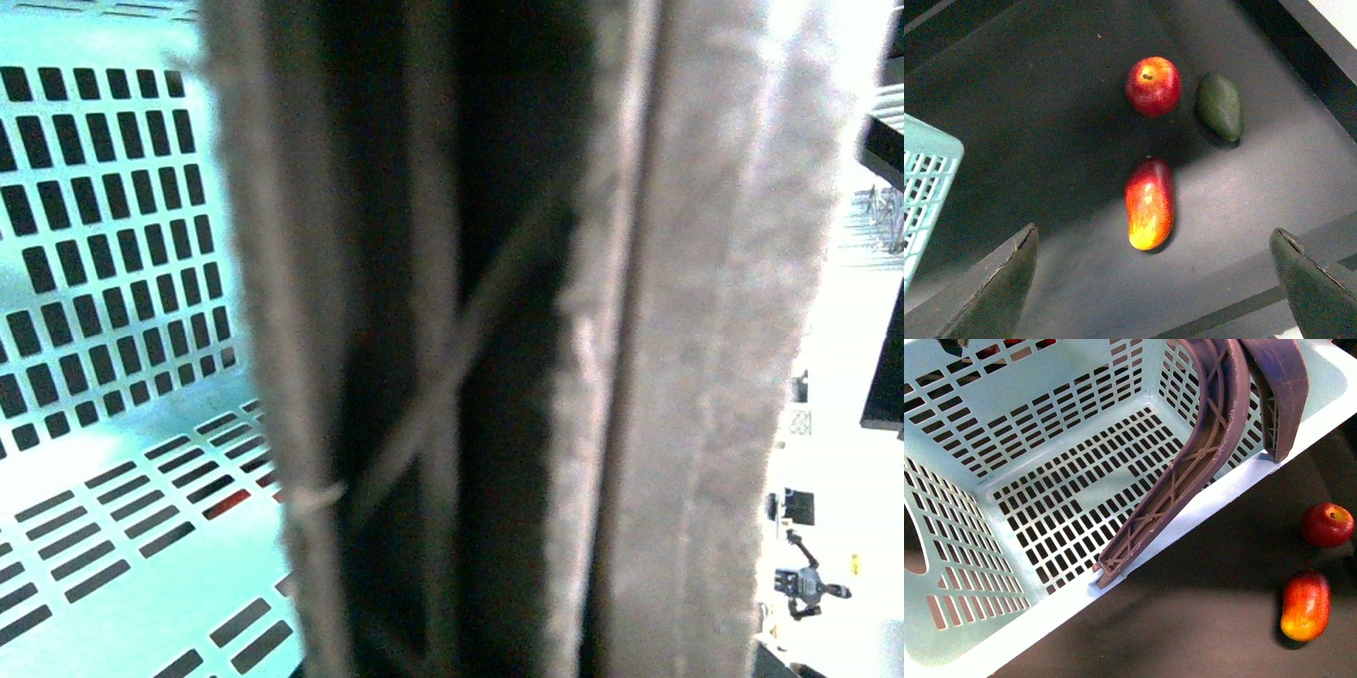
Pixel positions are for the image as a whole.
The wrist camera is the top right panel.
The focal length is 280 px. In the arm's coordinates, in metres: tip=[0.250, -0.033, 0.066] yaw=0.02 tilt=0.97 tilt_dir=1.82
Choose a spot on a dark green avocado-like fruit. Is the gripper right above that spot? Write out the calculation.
Dark green avocado-like fruit: pixel (1219, 105)
Where the gripper would land: (1206, 278)
Offset right in the picture ≈ 0.040 m
Offset up in the picture ≈ 0.205 m
Picture right, in the arm's axes = (cos(yaw), sin(yaw)) = (cos(0.02), sin(0.02)) = (1.000, 0.020)
Picture up, in the arm's axes = (-sin(yaw), cos(yaw)) = (-0.020, 1.000)
Move = offset right × picture right + offset up × picture up = 0.040 × (1.000, 0.020) + 0.205 × (-0.020, 1.000) = (0.036, 0.206) m
Target = tip + move = (0.250, -0.033) + (0.036, 0.206) = (0.286, 0.173) m
Distance to move = √(0.036² + 0.206²) = 0.209 m
Lined up (within 0.02 m)? 0.209 ≥ 0.02, so no
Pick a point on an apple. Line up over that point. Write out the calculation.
Apple: pixel (1153, 85)
Where the gripper would land: (1206, 278)
Offset right in the picture ≈ -0.040 m
Offset up in the picture ≈ 0.235 m
Picture right, in the arm's axes = (cos(yaw), sin(yaw)) = (cos(0.02), sin(0.02)) = (1.000, 0.020)
Picture up, in the arm's axes = (-sin(yaw), cos(yaw)) = (-0.020, 1.000)
Move = offset right × picture right + offset up × picture up = -0.040 × (1.000, 0.020) + 0.235 × (-0.020, 1.000) = (-0.045, 0.234) m
Target = tip + move = (0.250, -0.033) + (-0.045, 0.234) = (0.205, 0.201) m
Distance to move = √((-0.045)² + 0.234²) = 0.238 m
Already lined up (within 0.02 m)? 0.238 ≥ 0.02, so no
